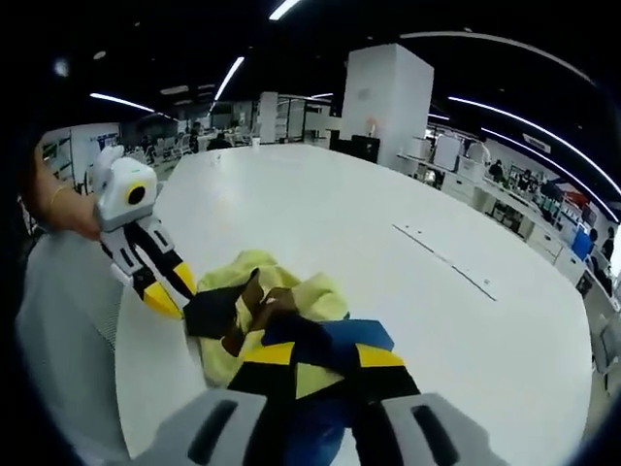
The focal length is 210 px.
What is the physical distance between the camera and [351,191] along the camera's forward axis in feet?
2.059

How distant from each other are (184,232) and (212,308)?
27.5 centimetres

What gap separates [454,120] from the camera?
3857 mm

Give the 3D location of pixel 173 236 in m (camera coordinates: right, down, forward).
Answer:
(-0.307, -0.027, 0.347)

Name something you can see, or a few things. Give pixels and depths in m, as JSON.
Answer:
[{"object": "tabletop", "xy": [408, 251], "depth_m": 0.371}]

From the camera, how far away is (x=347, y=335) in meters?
0.127

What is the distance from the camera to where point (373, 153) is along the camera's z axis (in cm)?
242.5

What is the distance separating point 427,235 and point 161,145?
21.100 ft

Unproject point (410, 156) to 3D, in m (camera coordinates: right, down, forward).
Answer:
(1.157, -1.181, 2.249)

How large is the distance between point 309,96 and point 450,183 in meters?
5.175

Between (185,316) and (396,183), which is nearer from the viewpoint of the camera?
(185,316)

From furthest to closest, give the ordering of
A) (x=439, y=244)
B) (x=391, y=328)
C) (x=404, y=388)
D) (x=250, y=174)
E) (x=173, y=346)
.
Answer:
1. (x=250, y=174)
2. (x=439, y=244)
3. (x=391, y=328)
4. (x=173, y=346)
5. (x=404, y=388)

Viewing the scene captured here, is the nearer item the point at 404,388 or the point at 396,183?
the point at 404,388

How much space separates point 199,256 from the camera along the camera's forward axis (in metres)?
0.301

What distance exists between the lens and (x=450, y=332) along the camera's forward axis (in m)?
0.219

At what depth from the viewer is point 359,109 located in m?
2.510

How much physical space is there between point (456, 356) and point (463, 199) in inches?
85.13

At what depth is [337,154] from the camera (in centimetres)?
124.5
